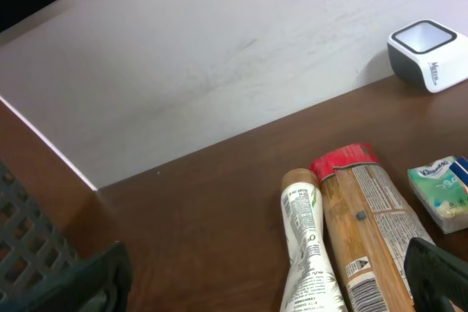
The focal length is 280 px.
the teal packet at (435, 185) vs the cream tube at (312, 290) gripper proximity: the cream tube
